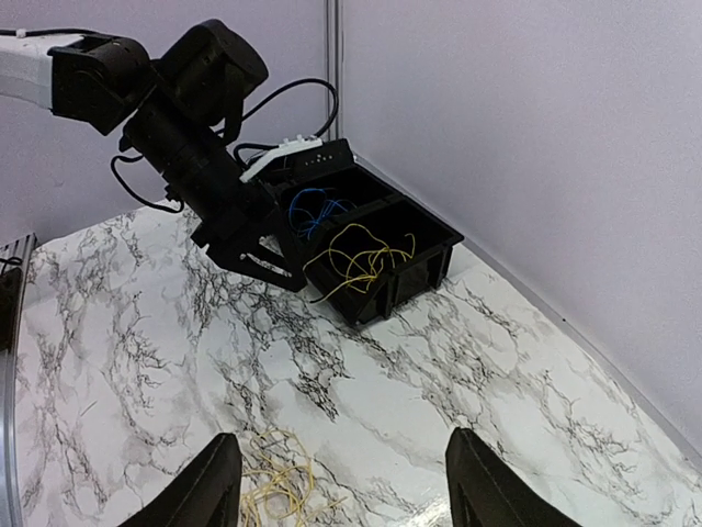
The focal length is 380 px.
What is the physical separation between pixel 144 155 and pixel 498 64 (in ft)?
1.459

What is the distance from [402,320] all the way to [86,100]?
41.7 centimetres

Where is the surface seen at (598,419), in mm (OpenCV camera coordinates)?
(303, 188, 348)

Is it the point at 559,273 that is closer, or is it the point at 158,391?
the point at 158,391

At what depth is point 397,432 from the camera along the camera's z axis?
0.359 m

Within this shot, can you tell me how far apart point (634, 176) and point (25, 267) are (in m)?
0.952

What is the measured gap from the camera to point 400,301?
0.486 metres

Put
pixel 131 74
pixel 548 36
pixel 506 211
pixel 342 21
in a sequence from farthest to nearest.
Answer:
pixel 342 21, pixel 506 211, pixel 548 36, pixel 131 74

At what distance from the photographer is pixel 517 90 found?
16.86 inches

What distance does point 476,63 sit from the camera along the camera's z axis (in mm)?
466

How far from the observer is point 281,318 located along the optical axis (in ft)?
1.553

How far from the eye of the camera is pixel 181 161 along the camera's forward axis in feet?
0.897

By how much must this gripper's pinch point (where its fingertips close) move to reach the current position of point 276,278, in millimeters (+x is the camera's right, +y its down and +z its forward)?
(-57, -37, 227)

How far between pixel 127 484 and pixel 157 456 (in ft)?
0.154

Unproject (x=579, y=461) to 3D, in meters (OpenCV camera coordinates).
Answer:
(0.257, 0.217, 0.313)

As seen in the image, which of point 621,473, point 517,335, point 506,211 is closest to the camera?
point 621,473

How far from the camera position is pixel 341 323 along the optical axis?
0.468m

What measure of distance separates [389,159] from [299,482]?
0.609 meters

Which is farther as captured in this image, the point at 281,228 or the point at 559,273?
the point at 559,273

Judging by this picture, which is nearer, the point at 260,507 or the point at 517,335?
the point at 260,507

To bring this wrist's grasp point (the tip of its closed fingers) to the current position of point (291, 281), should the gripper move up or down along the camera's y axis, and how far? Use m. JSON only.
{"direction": "up", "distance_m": 0.034}

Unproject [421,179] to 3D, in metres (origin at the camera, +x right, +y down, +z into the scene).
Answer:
(0.147, -0.149, 0.675)

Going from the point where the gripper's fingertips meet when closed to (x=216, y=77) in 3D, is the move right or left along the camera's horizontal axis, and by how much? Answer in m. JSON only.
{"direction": "left", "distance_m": 0.090}

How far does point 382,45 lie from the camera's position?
2.048 ft

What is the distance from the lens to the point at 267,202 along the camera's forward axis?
11.26 inches

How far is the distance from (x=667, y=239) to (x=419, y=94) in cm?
44.8

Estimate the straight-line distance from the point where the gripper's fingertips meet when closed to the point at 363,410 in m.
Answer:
0.306
